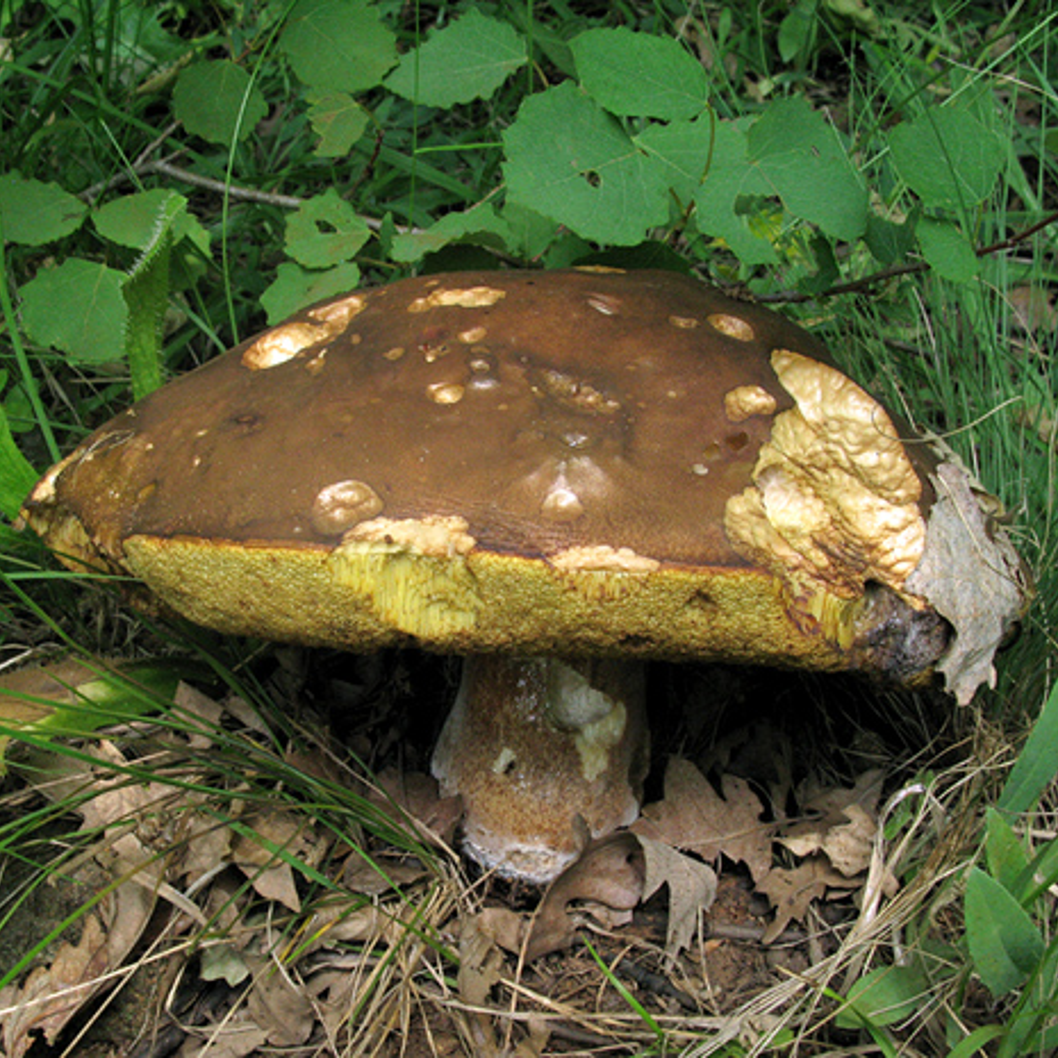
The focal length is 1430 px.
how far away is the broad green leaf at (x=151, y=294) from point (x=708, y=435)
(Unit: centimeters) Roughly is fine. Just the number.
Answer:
15
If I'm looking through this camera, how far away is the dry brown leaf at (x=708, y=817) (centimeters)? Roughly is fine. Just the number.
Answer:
33
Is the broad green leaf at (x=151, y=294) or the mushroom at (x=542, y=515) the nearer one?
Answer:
mushroom
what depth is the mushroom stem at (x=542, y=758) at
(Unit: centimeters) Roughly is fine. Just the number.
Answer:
33
